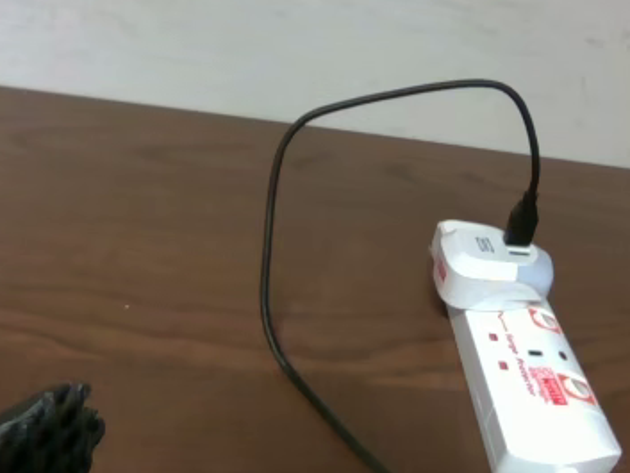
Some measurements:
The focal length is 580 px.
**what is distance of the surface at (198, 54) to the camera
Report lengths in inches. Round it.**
The surface at (198, 54) sits 23 inches from the camera.

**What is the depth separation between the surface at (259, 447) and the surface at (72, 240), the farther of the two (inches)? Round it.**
The extra depth of the surface at (72, 240) over the surface at (259, 447) is 5 inches.

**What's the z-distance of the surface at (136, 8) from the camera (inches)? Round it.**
The surface at (136, 8) appears at a camera distance of 22 inches.

